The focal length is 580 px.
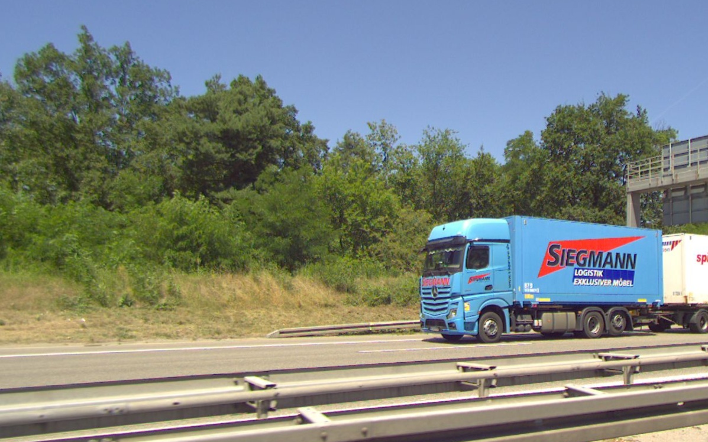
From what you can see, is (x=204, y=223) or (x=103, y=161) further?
(x=103, y=161)

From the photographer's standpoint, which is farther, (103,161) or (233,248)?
(103,161)

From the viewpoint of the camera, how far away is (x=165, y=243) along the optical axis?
26820 millimetres

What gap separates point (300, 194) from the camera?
34.3 metres

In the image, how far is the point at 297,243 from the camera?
112ft

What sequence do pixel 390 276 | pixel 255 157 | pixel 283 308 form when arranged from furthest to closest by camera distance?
pixel 255 157 > pixel 390 276 > pixel 283 308

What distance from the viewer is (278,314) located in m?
24.0

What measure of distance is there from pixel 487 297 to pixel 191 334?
33.5 ft

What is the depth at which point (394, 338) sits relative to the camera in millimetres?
18237

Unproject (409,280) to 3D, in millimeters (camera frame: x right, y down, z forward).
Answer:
(2696, 2781, 27940)

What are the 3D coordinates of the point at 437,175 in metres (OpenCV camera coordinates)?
(7.54, -3.83, 51.65)

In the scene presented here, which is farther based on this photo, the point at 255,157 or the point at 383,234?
the point at 255,157

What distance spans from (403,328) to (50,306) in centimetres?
1804

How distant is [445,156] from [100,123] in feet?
81.6

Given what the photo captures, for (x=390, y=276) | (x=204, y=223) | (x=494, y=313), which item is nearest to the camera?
(x=494, y=313)

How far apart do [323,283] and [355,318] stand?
4.06 metres

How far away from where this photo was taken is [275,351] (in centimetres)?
1378

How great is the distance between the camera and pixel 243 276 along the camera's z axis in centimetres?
2579

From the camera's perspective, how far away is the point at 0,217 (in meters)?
25.4

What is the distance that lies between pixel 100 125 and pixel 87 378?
38.7 metres

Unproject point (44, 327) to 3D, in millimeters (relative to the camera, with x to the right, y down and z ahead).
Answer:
(-3432, 1161, 6883)

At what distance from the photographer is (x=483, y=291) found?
60.9ft

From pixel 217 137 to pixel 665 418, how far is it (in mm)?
36831
